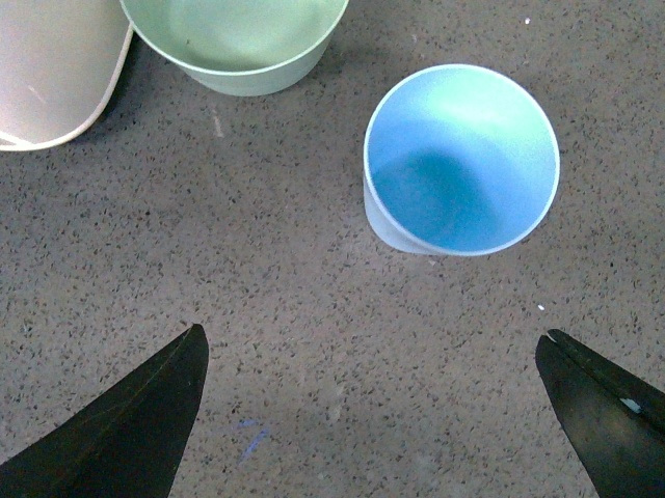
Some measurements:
Q: depth from camera for pixel (x=141, y=212)
Measure in inches.
A: 9 inches.
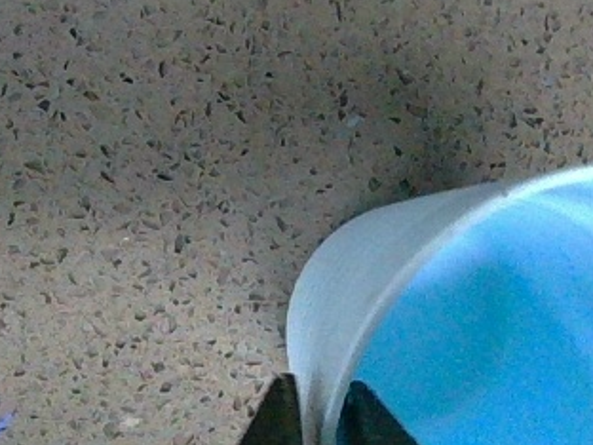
Q: depth from camera for pixel (x=324, y=128)
Measure in inches.
A: 7 inches.
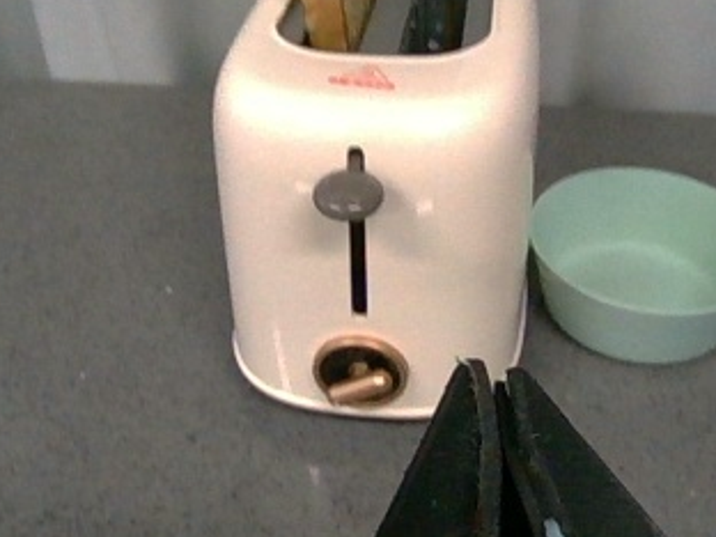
Q: depth from camera for pixel (x=616, y=74)
Measure in inches.
A: 25 inches.
